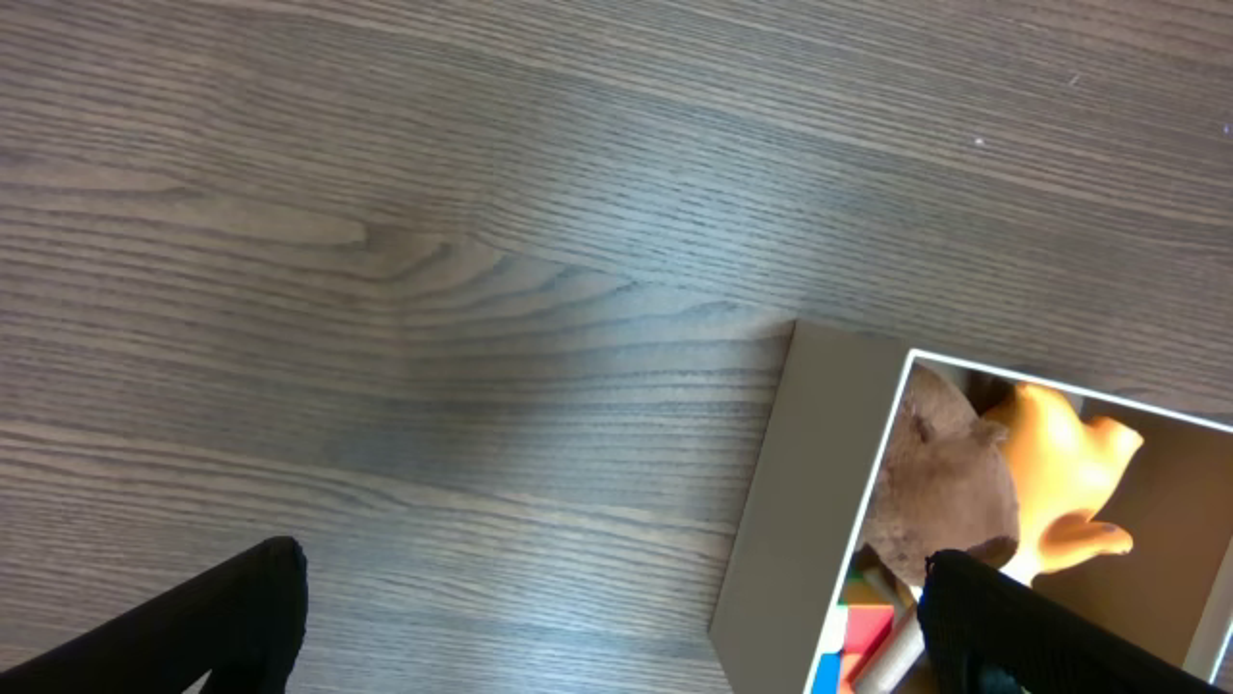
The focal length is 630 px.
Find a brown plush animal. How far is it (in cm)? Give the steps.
Location: (944, 504)
Edge pixels: (880, 464), (1016, 506)
Span in pixels = sqrt((1016 - 880)**2 + (506 - 464)**2) = 142 px
True span ~ 5.3 cm
Depth = focal length * true span / span in pixels = 630 * 5.3 / 142 = 23.5 cm
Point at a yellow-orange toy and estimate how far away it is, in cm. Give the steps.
Location: (1068, 455)
Edge pixels: (1059, 393), (1078, 562)
Span in pixels = sqrt((1078 - 1059)**2 + (562 - 393)**2) = 170 px
True span ~ 7.8 cm
Depth = focal length * true span / span in pixels = 630 * 7.8 / 170 = 28.9 cm
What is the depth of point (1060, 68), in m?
0.330
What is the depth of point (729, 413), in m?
0.335
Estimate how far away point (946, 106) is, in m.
0.325
